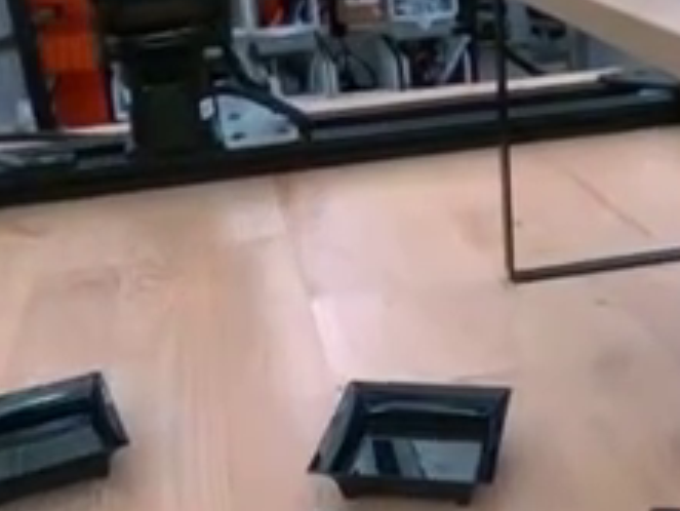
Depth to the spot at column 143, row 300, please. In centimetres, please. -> 54.7
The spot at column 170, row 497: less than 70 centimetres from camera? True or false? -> true
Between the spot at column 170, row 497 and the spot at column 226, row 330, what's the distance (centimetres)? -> 14.0
